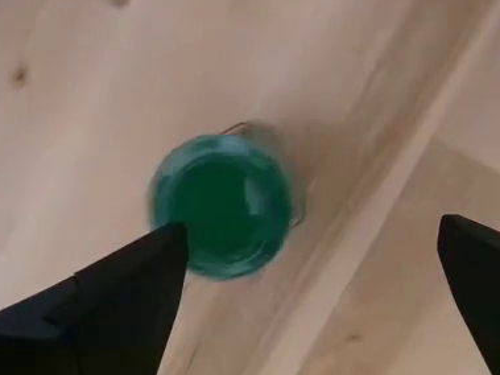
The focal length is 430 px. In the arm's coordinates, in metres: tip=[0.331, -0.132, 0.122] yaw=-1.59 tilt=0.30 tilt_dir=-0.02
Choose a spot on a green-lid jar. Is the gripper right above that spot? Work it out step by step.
Green-lid jar: at (224, 204)
Going straight down, the gripper lands at: (291, 189)
Gap right in the image: about -0.023 m
Gap up in the image: about 0.007 m, ignoring height (the point only appears below the landing spot because of the viewpoint)
Image right, in the arm's axes = (cos(yaw), sin(yaw)) = (cos(-1.59), sin(-1.59)) = (-0.019, -1.000)
Image up, in the arm's axes = (-sin(yaw), cos(yaw)) = (1.000, -0.019)
Move = gap right * image right + gap up * image up = -0.023 * (-0.019, -1.000) + 0.007 * (1.000, -0.019) = (0.007, 0.023) m
Goal = tip + move = (0.331, -0.132) + (0.007, 0.023) = (0.338, -0.109) m
Length of the move = sqrt(0.007^2 + 0.023^2) = 0.024 m
Lined up (within 0.02 m)? 0.024 >= 0.02, so no
